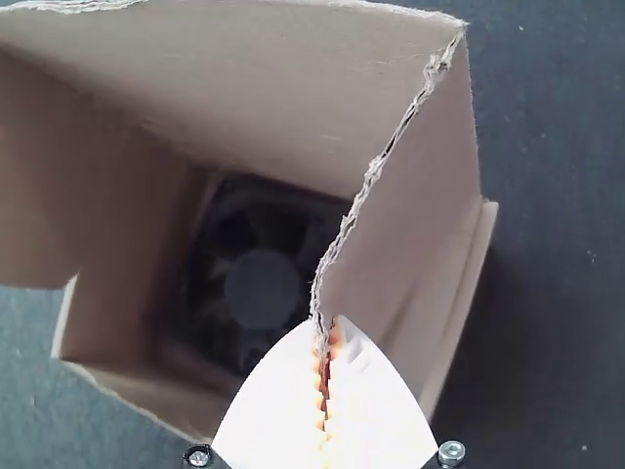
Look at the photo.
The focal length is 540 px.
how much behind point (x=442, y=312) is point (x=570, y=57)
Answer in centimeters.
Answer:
7.9 cm
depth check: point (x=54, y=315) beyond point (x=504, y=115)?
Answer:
yes
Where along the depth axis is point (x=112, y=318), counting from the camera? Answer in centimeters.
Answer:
27.3 cm
